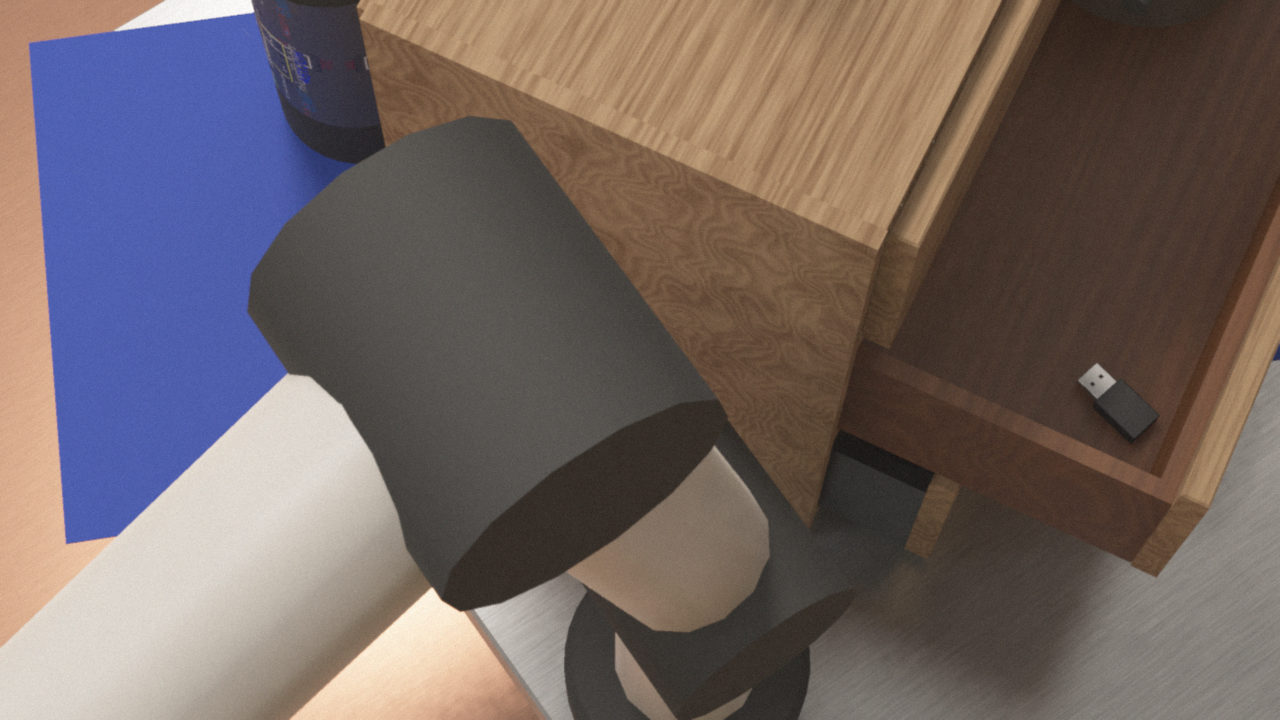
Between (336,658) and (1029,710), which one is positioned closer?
(336,658)

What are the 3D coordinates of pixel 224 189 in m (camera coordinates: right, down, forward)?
(-0.210, -0.086, 1.158)

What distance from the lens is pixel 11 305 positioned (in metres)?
1.84

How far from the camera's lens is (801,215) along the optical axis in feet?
2.60

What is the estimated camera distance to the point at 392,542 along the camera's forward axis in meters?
0.56

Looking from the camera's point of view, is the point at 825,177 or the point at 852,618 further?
the point at 852,618

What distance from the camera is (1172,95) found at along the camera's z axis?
104.9 cm

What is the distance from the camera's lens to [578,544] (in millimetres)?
590

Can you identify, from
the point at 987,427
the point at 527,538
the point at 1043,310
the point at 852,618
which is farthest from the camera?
the point at 852,618

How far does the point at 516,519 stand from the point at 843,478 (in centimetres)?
51.7

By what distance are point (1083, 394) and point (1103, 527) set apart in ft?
0.23

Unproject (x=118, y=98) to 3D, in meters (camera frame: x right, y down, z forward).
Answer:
(-0.268, -0.135, 1.177)

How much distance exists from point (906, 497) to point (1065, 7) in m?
0.24

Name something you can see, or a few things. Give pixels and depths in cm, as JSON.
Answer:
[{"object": "plug", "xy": [1118, 403], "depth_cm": 98.4}]

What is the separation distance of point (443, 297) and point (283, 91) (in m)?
0.61

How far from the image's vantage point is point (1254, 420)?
111.8cm

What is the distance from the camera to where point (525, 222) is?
55.7 cm

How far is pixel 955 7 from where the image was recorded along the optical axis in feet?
2.70
